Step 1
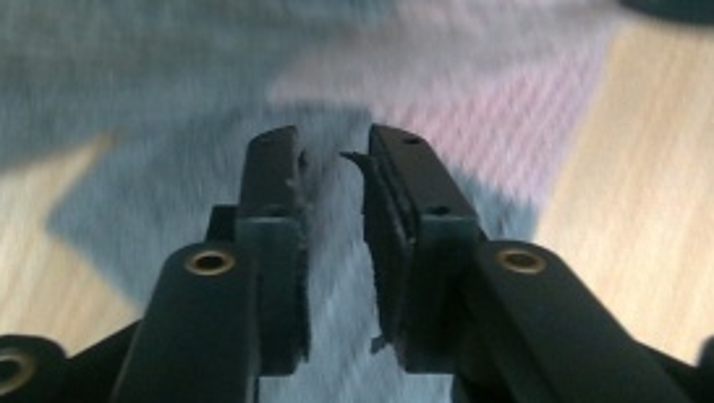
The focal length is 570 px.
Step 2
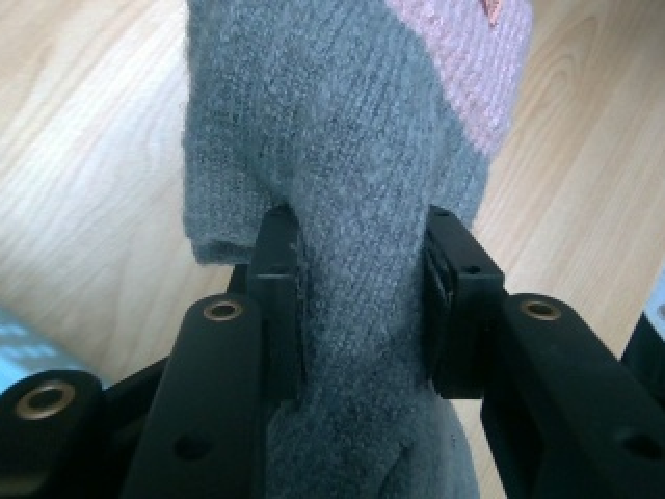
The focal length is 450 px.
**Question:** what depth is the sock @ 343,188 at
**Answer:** 8.8 cm

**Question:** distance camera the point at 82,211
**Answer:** 22.1 cm

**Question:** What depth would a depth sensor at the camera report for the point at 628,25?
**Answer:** 30.9 cm

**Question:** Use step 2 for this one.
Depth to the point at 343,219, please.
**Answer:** 8.8 cm

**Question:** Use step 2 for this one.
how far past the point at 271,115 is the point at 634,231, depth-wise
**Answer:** 18.6 cm

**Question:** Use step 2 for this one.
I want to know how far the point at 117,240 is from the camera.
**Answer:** 22.2 cm

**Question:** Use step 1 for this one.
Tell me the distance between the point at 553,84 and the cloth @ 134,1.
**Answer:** 11.1 cm

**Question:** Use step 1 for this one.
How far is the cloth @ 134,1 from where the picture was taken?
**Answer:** 10.8 cm

